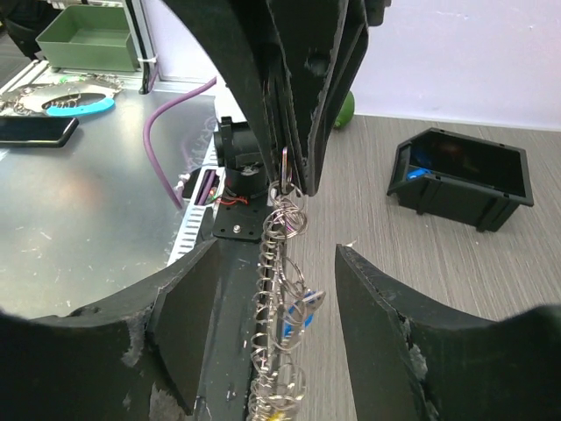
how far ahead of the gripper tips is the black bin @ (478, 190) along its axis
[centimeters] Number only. 23.0
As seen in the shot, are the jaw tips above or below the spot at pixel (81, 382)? above
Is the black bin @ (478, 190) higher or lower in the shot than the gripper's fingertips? higher
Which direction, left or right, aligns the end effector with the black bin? right
